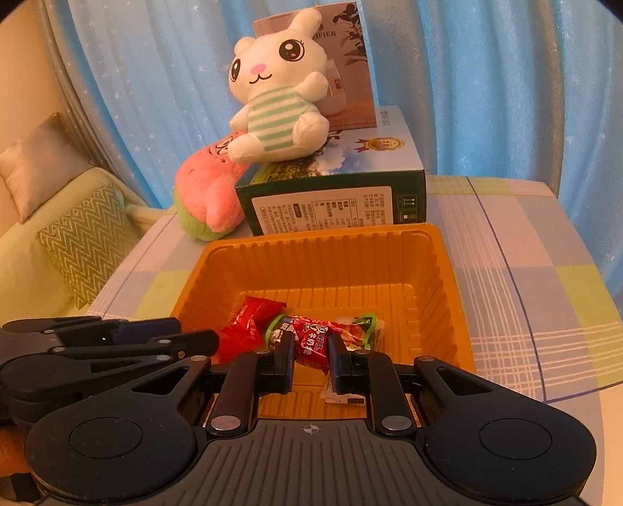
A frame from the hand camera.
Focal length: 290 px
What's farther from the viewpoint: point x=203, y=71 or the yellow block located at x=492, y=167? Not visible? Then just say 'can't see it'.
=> can't see it
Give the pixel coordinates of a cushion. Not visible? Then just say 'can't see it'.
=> x=85, y=241
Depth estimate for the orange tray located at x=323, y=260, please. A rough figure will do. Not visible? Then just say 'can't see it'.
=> 13 inches.
